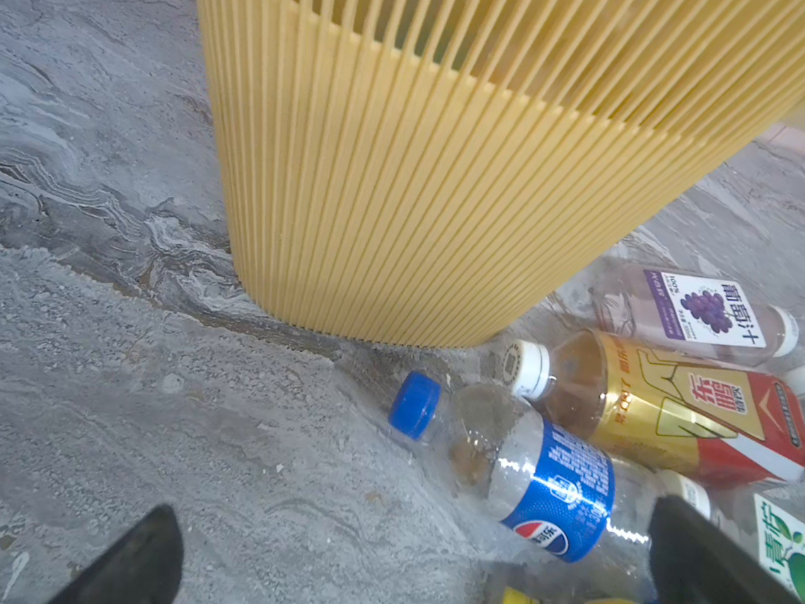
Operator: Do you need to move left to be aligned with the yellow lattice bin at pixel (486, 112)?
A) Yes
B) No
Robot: B)
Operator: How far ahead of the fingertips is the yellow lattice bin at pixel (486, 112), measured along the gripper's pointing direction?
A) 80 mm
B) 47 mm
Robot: A)
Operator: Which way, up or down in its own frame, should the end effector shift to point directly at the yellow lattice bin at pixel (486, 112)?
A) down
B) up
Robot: B)
